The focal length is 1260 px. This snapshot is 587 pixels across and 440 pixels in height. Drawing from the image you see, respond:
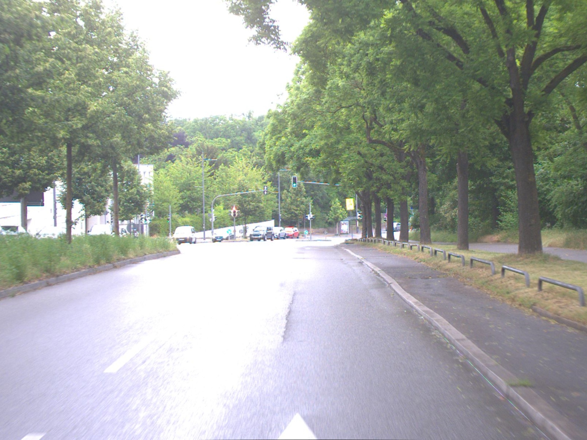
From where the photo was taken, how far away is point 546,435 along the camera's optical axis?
26.6ft

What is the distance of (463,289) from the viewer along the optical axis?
2160 cm

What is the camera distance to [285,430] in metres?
8.34

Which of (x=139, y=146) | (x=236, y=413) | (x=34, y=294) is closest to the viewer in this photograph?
(x=236, y=413)

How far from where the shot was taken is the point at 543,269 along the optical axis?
22.3m

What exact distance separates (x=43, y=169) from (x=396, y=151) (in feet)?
64.4

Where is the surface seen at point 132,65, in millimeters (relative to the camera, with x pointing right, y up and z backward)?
(-5292, 5046, -41263)

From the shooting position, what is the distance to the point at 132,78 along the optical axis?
1329 inches

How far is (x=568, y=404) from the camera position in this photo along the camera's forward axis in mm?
8805

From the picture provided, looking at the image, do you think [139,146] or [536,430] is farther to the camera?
[139,146]

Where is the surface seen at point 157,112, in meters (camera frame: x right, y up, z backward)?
(-3.66, 2.89, -33.83)

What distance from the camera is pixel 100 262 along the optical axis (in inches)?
1147

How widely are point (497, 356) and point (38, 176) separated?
192 ft

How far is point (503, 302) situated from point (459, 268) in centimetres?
888

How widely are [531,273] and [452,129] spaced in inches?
258

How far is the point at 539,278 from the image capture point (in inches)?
787

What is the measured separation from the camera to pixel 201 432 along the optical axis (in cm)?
815

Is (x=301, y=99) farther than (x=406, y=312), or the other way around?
(x=301, y=99)

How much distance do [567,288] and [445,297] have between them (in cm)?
287

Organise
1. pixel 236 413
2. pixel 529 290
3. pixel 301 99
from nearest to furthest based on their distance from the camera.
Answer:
pixel 236 413 < pixel 529 290 < pixel 301 99

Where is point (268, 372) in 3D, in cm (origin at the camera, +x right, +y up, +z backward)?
(-23, -133, -1108)

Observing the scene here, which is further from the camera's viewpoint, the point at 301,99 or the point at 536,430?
the point at 301,99

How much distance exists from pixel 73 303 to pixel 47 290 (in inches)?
115
